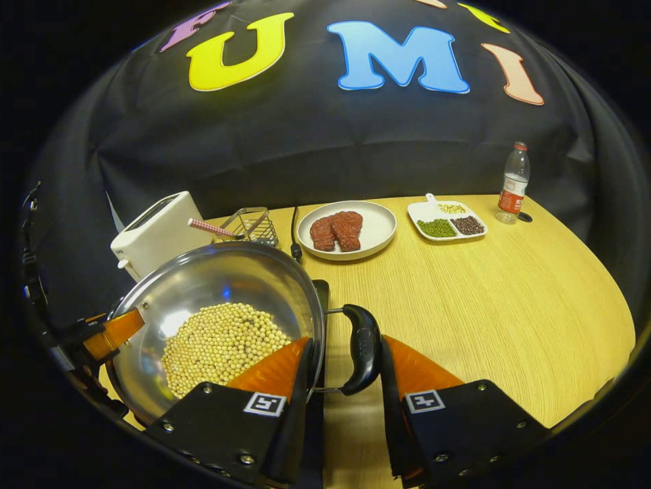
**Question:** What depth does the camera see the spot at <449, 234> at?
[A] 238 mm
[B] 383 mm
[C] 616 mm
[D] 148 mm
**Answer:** B

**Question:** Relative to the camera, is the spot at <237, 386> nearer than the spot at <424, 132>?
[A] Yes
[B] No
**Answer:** A

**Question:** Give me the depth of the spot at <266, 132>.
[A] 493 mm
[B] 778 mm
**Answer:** A

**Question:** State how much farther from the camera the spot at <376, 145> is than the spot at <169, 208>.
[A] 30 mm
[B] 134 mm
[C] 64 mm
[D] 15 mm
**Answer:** B

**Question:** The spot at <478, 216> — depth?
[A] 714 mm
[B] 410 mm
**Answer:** B

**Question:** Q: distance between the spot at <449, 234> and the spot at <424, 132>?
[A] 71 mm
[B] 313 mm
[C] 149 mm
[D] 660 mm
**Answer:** B

